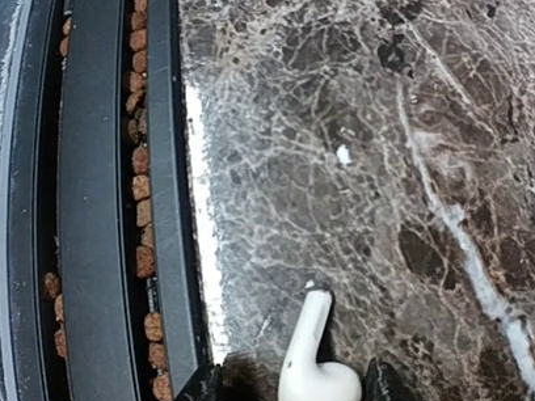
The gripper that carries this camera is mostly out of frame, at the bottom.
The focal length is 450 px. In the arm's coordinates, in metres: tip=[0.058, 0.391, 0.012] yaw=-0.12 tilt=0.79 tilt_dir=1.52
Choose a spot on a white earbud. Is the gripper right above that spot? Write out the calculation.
White earbud: pixel (320, 395)
Spot straight below the gripper: (293, 385)
Gap right in the picture ≈ 0.006 m
Gap up in the picture ≈ -0.001 m
Picture right, in the arm's axes = (cos(yaw), sin(yaw)) = (cos(-0.12), sin(-0.12)) = (0.993, -0.120)
Picture up, in the arm's axes = (-sin(yaw), cos(yaw)) = (0.120, 0.993)
Move = gap right · picture right + gap up · picture up = 0.006 · (0.993, -0.120) + (-0.001) · (0.120, 0.993) = (0.006, -0.002) m
Target = tip + move = (0.058, 0.391) + (0.006, -0.002) = (0.064, 0.389) m
Distance to move = √(0.006² + (-0.002)²) = 0.006 m
Lined up (within 0.02 m)? 0.006 < 0.02, so yes
